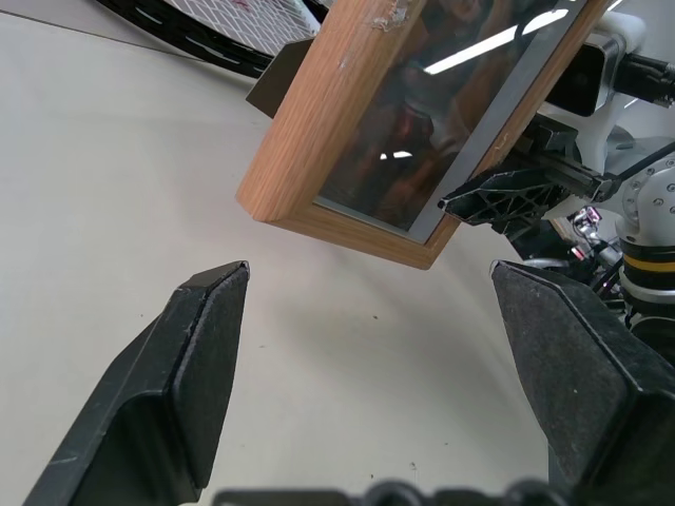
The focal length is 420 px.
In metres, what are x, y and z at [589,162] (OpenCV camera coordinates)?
(0.140, -0.051, 0.229)

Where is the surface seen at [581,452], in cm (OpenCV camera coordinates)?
(4.0, 3.3, 6.7)

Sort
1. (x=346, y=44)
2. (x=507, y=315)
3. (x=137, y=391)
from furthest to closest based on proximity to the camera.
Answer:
(x=346, y=44) > (x=507, y=315) > (x=137, y=391)

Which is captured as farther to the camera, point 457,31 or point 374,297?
point 374,297

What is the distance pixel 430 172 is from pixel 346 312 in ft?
0.334

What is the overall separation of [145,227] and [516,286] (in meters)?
0.154

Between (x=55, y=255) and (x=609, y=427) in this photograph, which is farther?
(x=55, y=255)

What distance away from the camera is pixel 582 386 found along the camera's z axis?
0.068 meters

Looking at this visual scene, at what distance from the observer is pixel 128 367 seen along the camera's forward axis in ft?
0.210

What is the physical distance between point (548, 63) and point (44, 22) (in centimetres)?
24.8

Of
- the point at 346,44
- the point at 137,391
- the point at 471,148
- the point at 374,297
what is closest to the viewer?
the point at 137,391

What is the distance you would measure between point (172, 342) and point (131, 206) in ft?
0.454

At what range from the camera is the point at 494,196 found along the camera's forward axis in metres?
0.189

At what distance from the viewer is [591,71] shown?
0.186 metres

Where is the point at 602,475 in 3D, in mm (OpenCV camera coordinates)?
(41, 34, 63)

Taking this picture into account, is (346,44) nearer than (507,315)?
No

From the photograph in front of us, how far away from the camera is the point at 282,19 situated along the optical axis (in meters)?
0.396

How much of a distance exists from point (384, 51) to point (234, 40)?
22.2 centimetres

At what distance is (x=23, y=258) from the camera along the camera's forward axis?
143mm

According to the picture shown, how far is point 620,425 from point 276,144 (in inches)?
4.79

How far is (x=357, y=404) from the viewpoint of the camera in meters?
0.208

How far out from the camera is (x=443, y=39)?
0.147 meters

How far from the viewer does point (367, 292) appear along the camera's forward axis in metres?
0.273
